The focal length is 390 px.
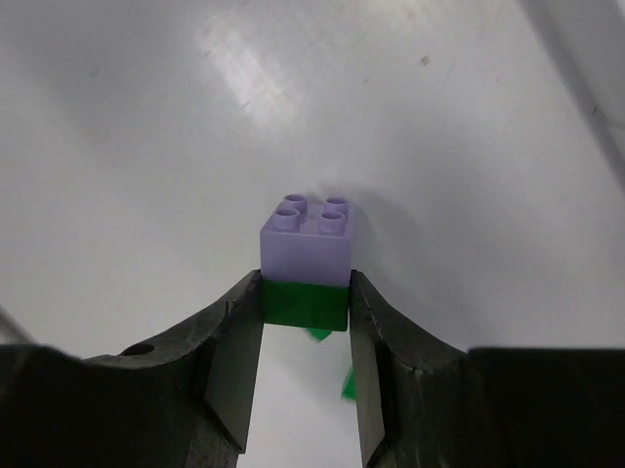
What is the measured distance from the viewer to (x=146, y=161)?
18.7cm

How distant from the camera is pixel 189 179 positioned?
0.186m

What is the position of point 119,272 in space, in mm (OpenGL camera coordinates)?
(-113, -23, -215)

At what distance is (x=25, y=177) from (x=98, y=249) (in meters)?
0.052

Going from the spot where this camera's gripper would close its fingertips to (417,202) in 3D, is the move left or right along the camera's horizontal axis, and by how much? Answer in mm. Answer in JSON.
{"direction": "right", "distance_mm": 48}

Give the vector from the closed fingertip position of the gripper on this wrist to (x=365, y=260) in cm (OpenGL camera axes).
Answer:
(2.7, 0.5, -3.5)

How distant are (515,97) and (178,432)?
0.509ft

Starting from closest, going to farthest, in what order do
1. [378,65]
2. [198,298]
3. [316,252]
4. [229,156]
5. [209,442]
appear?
[209,442], [316,252], [378,65], [229,156], [198,298]

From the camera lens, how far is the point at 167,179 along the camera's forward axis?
0.617ft

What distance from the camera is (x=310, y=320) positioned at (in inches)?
5.56

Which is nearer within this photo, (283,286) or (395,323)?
(395,323)

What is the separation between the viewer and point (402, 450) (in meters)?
0.061

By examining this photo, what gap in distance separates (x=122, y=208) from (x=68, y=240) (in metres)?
0.044

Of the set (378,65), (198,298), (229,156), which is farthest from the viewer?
(198,298)

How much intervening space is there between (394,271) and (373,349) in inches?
4.33

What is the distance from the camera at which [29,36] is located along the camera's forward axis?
0.175 metres

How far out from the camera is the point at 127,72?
0.172 metres

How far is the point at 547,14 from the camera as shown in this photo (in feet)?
0.438

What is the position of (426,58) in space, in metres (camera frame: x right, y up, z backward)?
(0.041, 0.067, -0.148)

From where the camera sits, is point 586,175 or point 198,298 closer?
point 586,175

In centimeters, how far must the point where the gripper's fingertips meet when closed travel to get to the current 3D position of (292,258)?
2.0

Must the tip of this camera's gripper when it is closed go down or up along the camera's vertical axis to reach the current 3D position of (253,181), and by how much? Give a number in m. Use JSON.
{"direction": "up", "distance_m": 0.042}

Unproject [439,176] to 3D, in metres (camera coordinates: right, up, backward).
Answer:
(0.051, 0.023, -0.163)

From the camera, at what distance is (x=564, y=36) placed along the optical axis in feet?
0.439

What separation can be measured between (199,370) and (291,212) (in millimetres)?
77

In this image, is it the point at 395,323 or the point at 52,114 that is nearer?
the point at 395,323

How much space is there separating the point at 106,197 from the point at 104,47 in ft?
0.237
